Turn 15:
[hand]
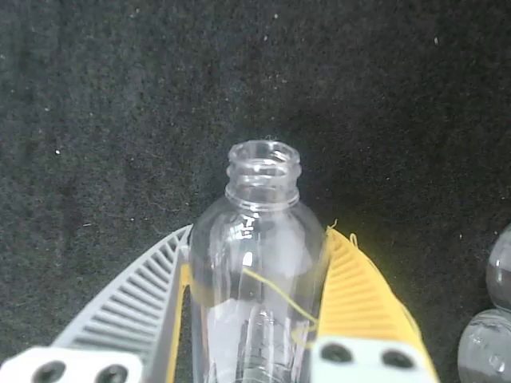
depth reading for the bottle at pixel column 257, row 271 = 9.9 cm
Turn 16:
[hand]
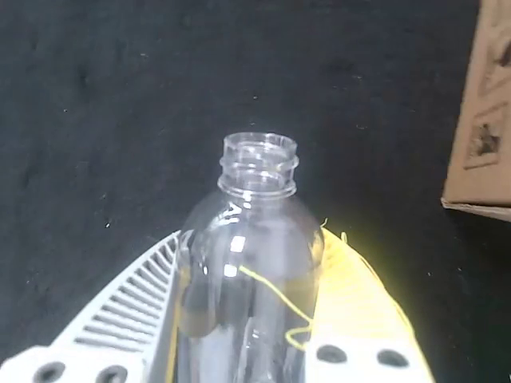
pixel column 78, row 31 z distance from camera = 18.1 cm
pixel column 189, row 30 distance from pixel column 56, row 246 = 12.3 cm
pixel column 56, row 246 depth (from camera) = 17.6 cm
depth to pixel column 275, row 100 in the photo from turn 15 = 12.0 cm
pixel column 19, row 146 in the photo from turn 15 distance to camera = 12.5 cm
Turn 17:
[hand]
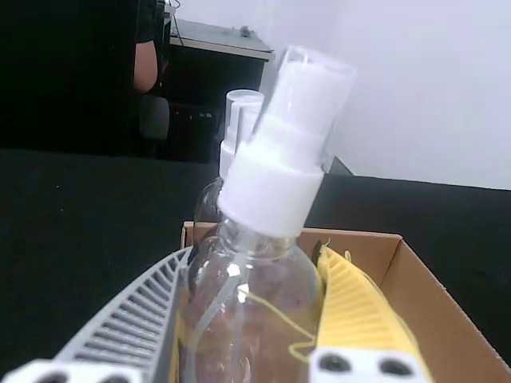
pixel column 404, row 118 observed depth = 100.0 cm
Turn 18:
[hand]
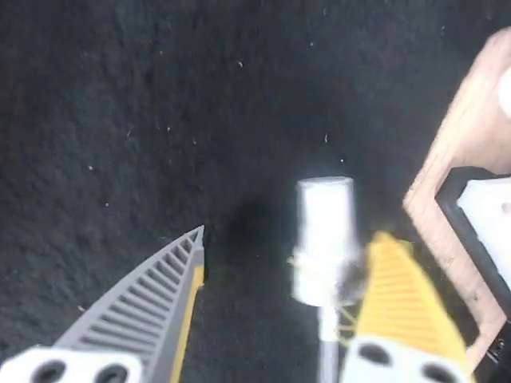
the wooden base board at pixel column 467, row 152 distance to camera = 14.1 cm
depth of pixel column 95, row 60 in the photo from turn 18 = 13.4 cm
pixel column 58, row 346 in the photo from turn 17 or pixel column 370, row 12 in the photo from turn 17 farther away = Pixel column 370, row 12 in the photo from turn 17
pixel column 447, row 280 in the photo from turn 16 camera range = 16.4 cm
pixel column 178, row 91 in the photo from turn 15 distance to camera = 11.9 cm
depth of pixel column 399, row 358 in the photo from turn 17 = 7.5 cm
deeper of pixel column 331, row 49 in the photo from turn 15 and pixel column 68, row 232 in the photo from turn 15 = Pixel column 68, row 232 in the photo from turn 15
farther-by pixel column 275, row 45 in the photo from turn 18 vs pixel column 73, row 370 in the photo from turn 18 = 6.6 cm
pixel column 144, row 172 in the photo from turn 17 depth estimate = 38.3 cm
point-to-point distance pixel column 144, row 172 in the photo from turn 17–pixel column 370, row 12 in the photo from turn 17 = 106.9 cm
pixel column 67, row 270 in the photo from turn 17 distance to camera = 24.8 cm
